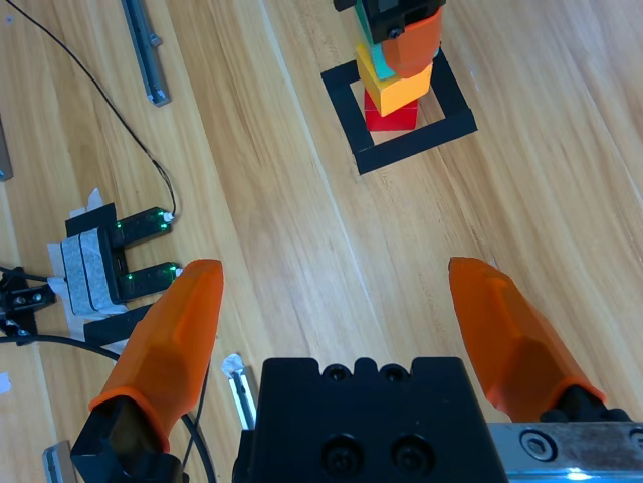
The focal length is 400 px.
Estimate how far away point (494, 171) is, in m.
0.31
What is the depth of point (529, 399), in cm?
10.0
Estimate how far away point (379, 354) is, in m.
0.32
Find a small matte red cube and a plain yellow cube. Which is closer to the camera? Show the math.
Small matte red cube: at (403, 120), depth ≈ 32.0 cm
Plain yellow cube: at (394, 93), depth ≈ 26.6 cm
Compare the depths: 26.6 < 32.0
Closer to the camera: plain yellow cube
